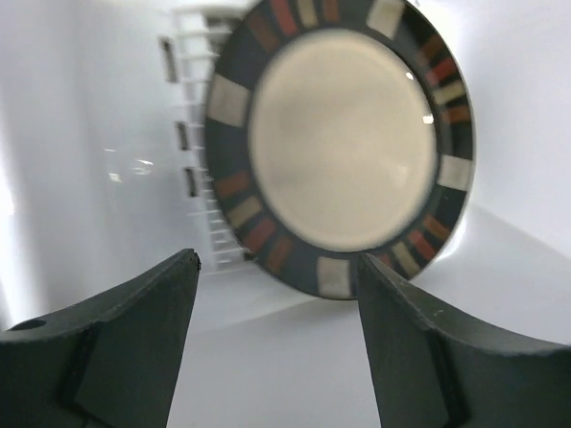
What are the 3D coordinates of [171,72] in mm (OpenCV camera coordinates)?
(-74, -92, 244)

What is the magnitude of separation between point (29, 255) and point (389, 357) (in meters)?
0.241

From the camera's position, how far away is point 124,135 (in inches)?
9.37

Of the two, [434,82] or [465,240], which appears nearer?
[434,82]

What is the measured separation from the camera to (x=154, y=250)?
25.4cm

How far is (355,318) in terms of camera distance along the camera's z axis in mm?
274

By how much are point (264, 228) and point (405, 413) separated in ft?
0.546

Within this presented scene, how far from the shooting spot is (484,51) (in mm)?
306

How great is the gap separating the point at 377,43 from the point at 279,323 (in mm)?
220

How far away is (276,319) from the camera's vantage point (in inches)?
11.10

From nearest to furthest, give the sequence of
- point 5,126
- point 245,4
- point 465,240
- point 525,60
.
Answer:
point 5,126 → point 245,4 → point 525,60 → point 465,240

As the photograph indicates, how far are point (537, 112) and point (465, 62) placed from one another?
0.255ft

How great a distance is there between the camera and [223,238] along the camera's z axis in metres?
0.269

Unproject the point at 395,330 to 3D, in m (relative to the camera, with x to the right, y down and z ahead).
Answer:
(0.028, 0.029, 0.094)

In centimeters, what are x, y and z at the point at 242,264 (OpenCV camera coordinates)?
(-3.2, 3.7, 27.8)

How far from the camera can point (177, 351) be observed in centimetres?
12.4

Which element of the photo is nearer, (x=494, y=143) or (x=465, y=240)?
(x=494, y=143)

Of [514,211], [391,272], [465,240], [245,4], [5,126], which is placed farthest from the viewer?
[465,240]

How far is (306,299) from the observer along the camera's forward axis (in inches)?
11.94

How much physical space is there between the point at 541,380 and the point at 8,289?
0.911 feet

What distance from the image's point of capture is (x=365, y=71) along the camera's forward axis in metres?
0.278

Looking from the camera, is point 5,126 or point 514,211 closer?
point 5,126

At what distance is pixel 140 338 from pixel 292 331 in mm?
181
